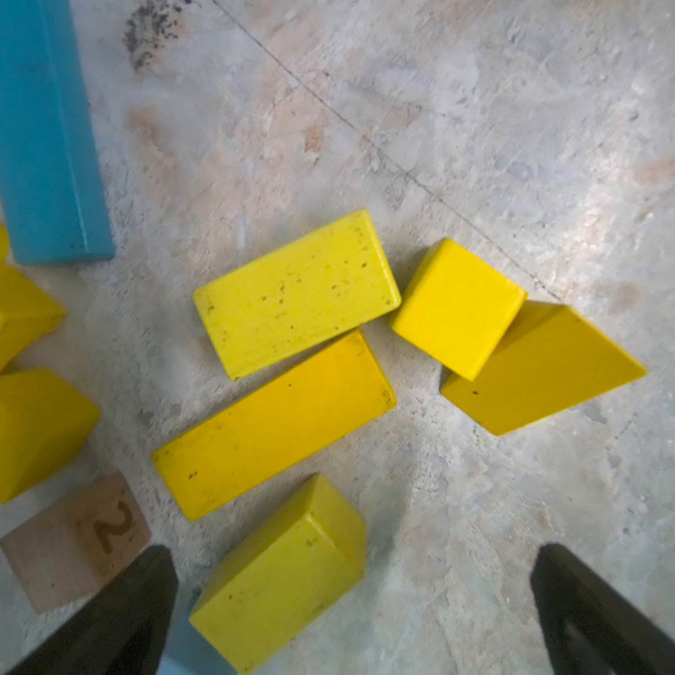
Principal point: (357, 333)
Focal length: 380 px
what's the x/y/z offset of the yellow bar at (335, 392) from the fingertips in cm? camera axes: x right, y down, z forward (-0.7, -3.4, 3.7)
